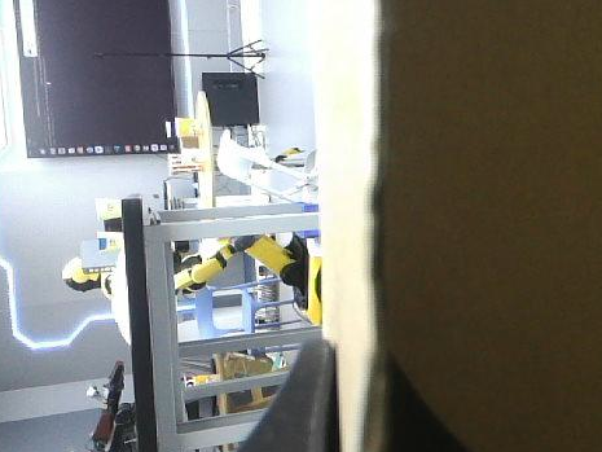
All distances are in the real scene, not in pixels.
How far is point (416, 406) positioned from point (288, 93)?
4.43 meters

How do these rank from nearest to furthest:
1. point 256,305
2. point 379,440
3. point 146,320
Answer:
point 379,440, point 146,320, point 256,305

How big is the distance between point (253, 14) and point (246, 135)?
99.7 centimetres

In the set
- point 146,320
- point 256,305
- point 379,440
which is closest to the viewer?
point 379,440

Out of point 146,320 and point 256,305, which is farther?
point 256,305

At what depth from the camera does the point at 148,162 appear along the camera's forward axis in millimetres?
5450

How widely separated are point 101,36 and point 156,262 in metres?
4.06

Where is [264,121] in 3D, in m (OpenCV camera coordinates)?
(-0.286, -0.836, 5.097)

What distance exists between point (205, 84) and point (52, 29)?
125.7cm

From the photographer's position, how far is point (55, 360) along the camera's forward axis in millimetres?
5569

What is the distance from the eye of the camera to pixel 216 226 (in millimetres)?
1770

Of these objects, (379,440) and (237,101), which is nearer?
(379,440)

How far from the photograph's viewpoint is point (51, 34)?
5211mm

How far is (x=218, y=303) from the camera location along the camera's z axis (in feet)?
15.48

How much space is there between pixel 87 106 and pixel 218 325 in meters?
2.13

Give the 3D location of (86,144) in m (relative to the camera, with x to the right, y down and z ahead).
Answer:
(-1.757, -0.673, 5.386)

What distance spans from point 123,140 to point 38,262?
1.22 metres

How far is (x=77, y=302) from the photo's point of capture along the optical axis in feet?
18.13

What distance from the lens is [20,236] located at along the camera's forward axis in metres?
5.39

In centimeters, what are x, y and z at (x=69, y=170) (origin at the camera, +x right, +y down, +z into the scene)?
(-188.3, -45.7, 536.6)

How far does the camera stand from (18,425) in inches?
206.04

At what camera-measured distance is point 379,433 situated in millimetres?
83

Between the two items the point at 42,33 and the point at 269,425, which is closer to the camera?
the point at 269,425
